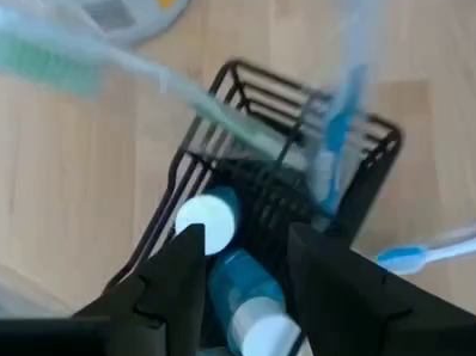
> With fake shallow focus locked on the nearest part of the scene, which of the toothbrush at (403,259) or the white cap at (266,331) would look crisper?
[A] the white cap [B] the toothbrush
[A] the white cap
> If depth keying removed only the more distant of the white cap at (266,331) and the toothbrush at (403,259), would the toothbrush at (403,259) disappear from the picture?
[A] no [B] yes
[B] yes
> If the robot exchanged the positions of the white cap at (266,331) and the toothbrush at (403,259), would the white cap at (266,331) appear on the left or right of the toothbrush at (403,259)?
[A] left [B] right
[B] right
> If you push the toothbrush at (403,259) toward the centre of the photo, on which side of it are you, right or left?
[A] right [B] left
[A] right
